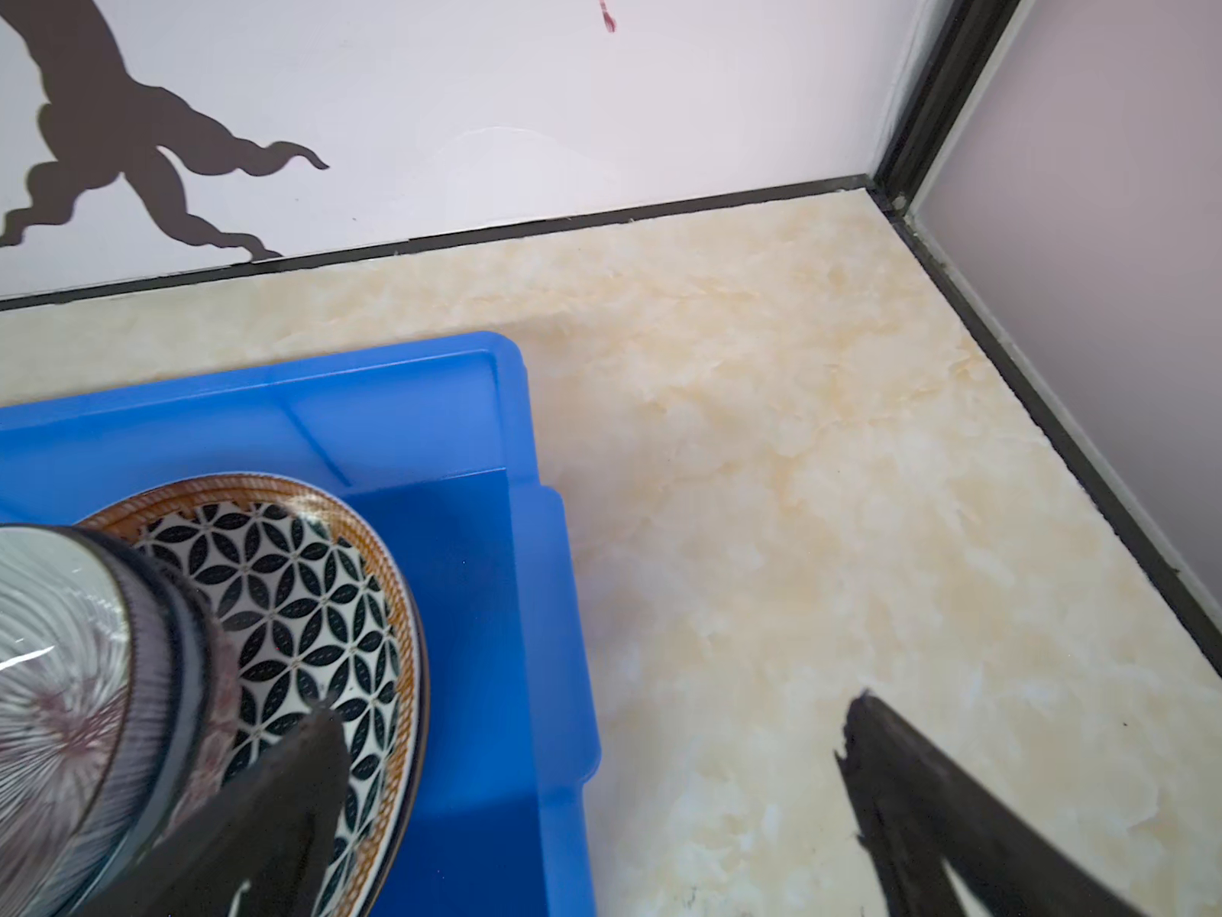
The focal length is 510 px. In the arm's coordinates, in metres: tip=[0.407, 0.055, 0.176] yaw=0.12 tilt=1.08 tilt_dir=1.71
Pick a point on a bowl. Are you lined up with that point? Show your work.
Bowl: at (27, 647)
Where the gripper would land, going straight down: (598, 761)
Offset right in the picture ~ -0.193 m
Offset up in the picture ~ 0.033 m
Picture right, in the arm's axes = (cos(yaw), sin(yaw)) = (cos(0.12), sin(0.12)) = (0.993, 0.120)
Picture up, in the arm's axes = (-sin(yaw), cos(yaw)) = (-0.120, 0.993)
Move = offset right * picture right + offset up * picture up = -0.193 * (0.993, 0.120) + 0.033 * (-0.120, 0.993) = (-0.196, 0.010) m
Target = tip + move = (0.407, 0.055) + (-0.196, 0.010) = (0.211, 0.065) m
Length of the move = sqrt((-0.196)**2 + 0.010**2) = 0.196 m
Lined up (within 0.02 m)? 0.196 >= 0.02, so no
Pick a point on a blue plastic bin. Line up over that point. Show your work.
Blue plastic bin: at (404, 428)
Where the gripper would land, going straight down: (598, 761)
Offset right in the picture ~ -0.096 m
Offset up in the picture ~ 0.139 m
Picture right, in the arm's axes = (cos(yaw), sin(yaw)) = (cos(0.12), sin(0.12)) = (0.993, 0.120)
Picture up, in the arm's axes = (-sin(yaw), cos(yaw)) = (-0.120, 0.993)
Move = offset right * picture right + offset up * picture up = -0.096 * (0.993, 0.120) + 0.139 * (-0.120, 0.993) = (-0.112, 0.127) m
Target = tip + move = (0.407, 0.055) + (-0.112, 0.127) = (0.295, 0.182) m
Length of the move = sqrt((-0.112)**2 + 0.127**2) = 0.169 m
Lined up to begin with (within 0.02 m)? 0.169 >= 0.02, so no
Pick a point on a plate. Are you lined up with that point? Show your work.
Plate: at (292, 568)
Where the gripper would land, going straight down: (598, 761)
Offset right in the picture ~ -0.143 m
Offset up in the picture ~ 0.078 m
Picture right, in the arm's axes = (cos(yaw), sin(yaw)) = (cos(0.12), sin(0.12)) = (0.993, 0.120)
Picture up, in the arm's axes = (-sin(yaw), cos(yaw)) = (-0.120, 0.993)
Move = offset right * picture right + offset up * picture up = -0.143 * (0.993, 0.120) + 0.078 * (-0.120, 0.993) = (-0.151, 0.060) m
Target = tip + move = (0.407, 0.055) + (-0.151, 0.060) = (0.256, 0.115) m
Length of the move = sqrt((-0.151)**2 + 0.060**2) = 0.162 m
Lined up (within 0.02 m)? 0.162 >= 0.02, so no
